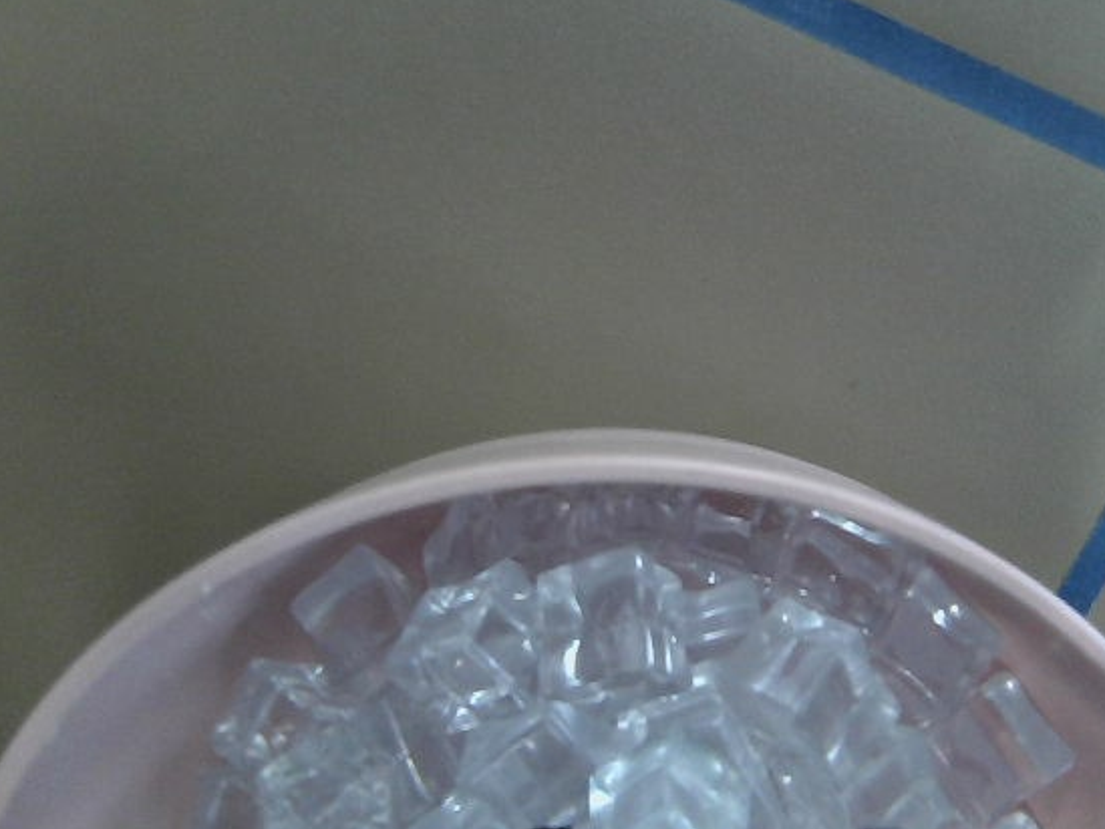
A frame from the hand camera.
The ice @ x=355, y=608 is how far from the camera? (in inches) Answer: about 7 inches
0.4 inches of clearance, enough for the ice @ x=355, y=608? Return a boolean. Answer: false
